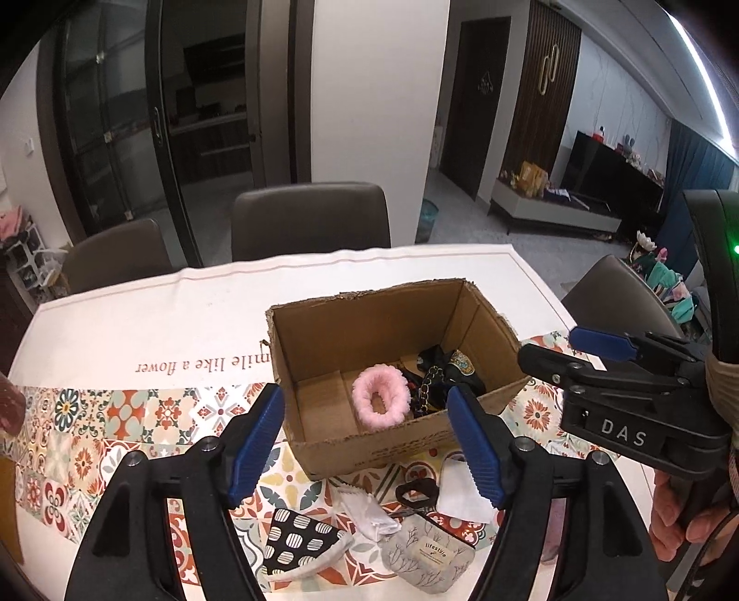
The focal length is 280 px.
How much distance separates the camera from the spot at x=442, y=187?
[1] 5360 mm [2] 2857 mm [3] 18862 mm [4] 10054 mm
2
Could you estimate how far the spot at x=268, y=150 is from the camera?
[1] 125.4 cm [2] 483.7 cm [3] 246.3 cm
1
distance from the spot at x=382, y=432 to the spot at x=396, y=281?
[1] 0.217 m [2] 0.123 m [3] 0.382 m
3
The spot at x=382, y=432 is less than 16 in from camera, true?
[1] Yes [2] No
1
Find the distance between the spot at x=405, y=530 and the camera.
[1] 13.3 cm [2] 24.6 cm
2
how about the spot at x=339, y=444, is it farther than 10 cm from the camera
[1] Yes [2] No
1
